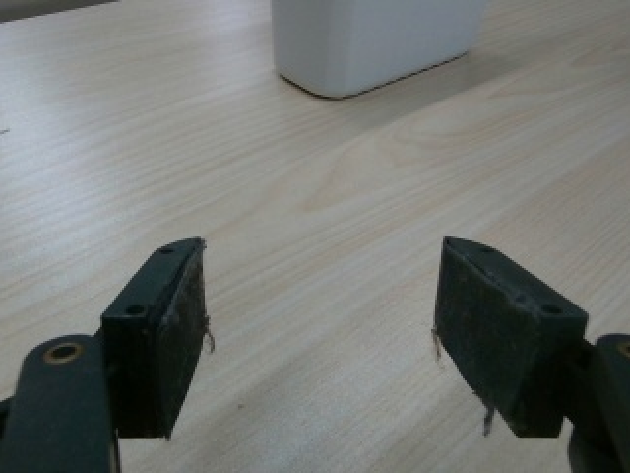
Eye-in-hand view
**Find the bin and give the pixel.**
column 378, row 38

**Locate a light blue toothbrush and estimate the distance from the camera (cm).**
Not visible.

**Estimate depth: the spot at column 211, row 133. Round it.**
Approx. 23 centimetres.

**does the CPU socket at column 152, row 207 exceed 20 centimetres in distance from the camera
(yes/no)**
No CPU socket visible.

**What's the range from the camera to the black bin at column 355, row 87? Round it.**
Not in view.

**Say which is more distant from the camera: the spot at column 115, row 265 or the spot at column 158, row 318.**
The spot at column 115, row 265.

